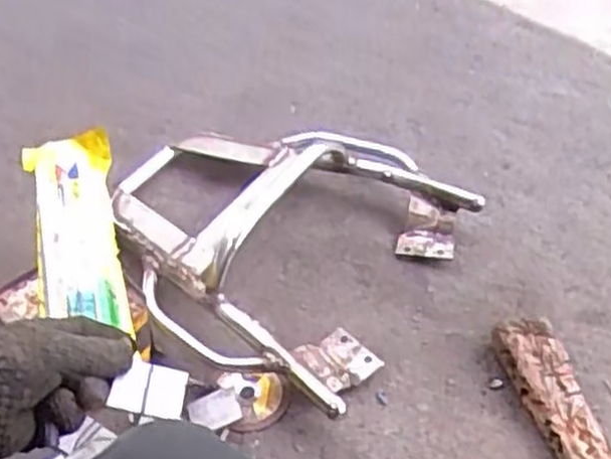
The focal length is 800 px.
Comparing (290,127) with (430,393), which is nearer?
(430,393)

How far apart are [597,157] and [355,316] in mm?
478

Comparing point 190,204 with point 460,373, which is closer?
point 460,373

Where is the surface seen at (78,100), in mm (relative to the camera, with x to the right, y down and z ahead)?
(-321, -183, 1144)

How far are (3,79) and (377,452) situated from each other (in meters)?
0.741

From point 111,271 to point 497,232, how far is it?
1.572 feet

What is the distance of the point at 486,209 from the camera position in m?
0.999

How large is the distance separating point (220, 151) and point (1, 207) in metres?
0.273

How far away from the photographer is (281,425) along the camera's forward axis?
2.597 ft

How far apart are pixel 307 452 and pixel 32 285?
311 mm

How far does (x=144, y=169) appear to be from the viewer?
1048 millimetres

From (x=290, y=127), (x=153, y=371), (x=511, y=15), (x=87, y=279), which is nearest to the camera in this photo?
(x=153, y=371)

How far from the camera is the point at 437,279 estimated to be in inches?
36.49

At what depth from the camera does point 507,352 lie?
840 millimetres

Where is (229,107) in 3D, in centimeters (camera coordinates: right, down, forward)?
(-11.6, -18.6, 122.4)

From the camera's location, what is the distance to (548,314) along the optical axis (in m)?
0.907

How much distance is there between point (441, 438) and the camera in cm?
79.0

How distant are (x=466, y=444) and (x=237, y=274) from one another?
31.4cm

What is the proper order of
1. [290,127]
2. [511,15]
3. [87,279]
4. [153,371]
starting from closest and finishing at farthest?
[153,371], [87,279], [290,127], [511,15]

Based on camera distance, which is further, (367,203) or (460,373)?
(367,203)

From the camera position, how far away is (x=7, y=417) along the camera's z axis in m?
0.519

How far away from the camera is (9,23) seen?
1210 mm

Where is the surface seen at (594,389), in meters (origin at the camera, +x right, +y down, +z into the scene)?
(0.311, 0.171, 0.854)
